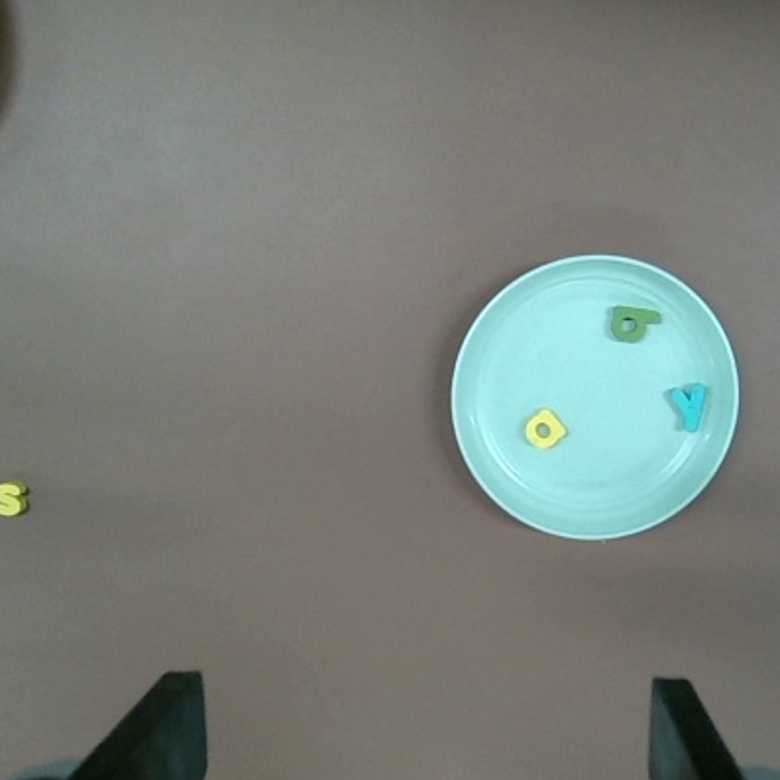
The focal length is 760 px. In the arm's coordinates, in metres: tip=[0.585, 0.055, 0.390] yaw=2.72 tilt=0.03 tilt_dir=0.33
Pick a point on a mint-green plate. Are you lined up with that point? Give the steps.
Mint-green plate: at (625, 468)
Where the gripper would land: (474, 430)
Gap right in the picture ~ 0.109 m
Gap up in the picture ~ -0.031 m
Picture right, in the arm's axes = (cos(yaw), sin(yaw)) = (cos(2.72), sin(2.72)) = (-0.912, 0.409)
Picture up, in the arm's axes = (-sin(yaw), cos(yaw)) = (-0.409, -0.912)
Move = gap right * picture right + gap up * picture up = 0.109 * (-0.912, 0.409) + (-0.031) * (-0.409, -0.912) = (-0.087, 0.073) m
New position = tip + move = (0.585, 0.055) + (-0.087, 0.073) = (0.498, 0.128) m
Distance to move = sqrt((-0.087)**2 + 0.073**2) = 0.114 m
Lined up (within 0.02 m)? 0.114 >= 0.02, so no
